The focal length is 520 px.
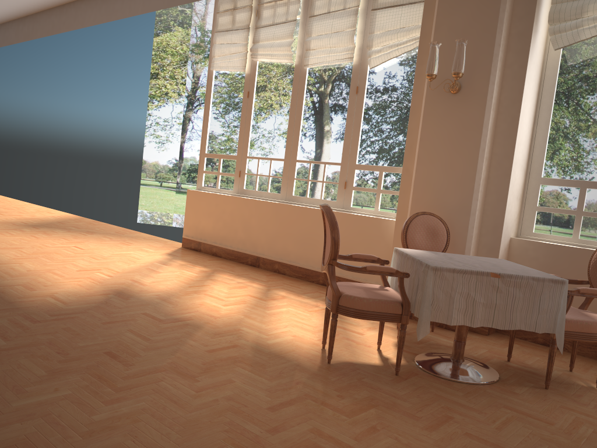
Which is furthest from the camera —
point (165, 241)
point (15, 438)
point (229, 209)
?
point (165, 241)

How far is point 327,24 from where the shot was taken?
561 cm

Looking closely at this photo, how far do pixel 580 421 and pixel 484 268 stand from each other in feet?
2.93

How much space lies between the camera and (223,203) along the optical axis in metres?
6.56

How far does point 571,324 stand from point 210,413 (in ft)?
6.99

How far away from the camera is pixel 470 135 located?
4.10 metres

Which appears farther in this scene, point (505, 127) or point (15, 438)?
point (505, 127)

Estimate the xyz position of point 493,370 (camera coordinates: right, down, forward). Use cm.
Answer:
(122, 88, 323)

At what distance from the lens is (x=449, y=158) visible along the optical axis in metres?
4.21

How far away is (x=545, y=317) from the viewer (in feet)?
9.30

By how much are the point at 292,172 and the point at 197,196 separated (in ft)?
5.17

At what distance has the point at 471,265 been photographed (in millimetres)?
3002

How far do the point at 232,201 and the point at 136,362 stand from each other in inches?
153

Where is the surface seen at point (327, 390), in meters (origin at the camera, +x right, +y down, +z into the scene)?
(0.15, 0.82, 2.64)

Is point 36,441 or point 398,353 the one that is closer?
point 36,441

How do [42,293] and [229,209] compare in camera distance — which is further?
[229,209]

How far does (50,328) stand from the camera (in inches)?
122

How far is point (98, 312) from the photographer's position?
3538 mm

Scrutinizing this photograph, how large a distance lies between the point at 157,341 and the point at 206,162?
4.27 metres

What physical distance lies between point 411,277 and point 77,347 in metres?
1.93

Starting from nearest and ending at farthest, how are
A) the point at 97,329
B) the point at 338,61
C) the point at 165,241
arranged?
the point at 97,329 → the point at 338,61 → the point at 165,241

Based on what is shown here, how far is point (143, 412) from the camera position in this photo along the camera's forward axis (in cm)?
217

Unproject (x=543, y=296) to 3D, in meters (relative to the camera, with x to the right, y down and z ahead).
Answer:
(1.33, 0.36, 2.82)
